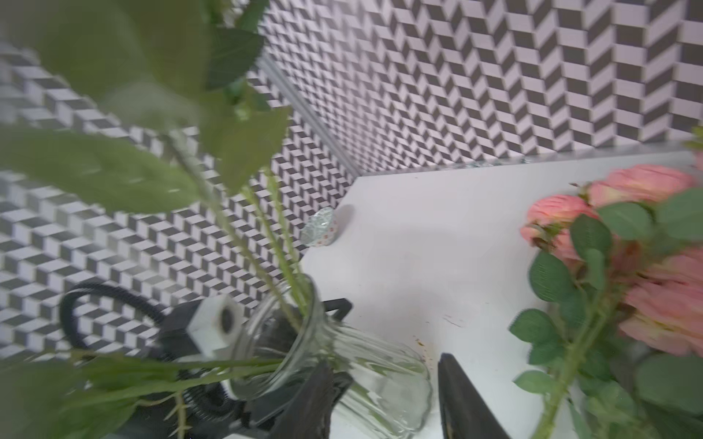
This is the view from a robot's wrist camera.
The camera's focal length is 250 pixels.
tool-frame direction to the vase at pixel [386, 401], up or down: down
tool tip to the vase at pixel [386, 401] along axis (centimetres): 8
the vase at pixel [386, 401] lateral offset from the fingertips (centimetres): right by 2
